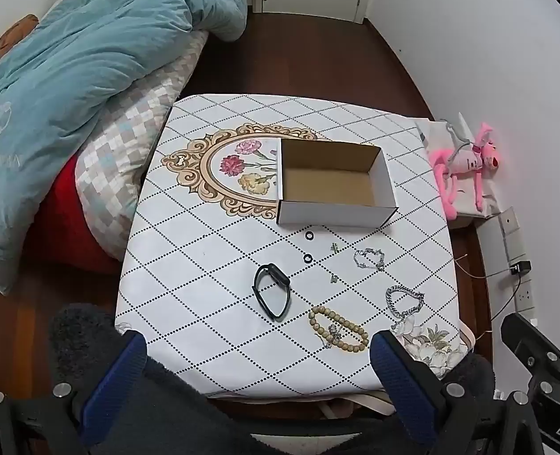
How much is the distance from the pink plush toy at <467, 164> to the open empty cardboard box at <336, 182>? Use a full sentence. The pink plush toy at <467, 164> and the open empty cardboard box at <336, 182> sit about 0.692 metres from each other.
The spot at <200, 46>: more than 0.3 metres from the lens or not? Yes
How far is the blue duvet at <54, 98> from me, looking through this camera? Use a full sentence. The blue duvet at <54, 98> is at a depth of 0.331 metres.
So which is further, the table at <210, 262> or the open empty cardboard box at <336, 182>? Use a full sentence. Given the table at <210, 262> and the open empty cardboard box at <336, 182>, the farther one from the lens is the open empty cardboard box.
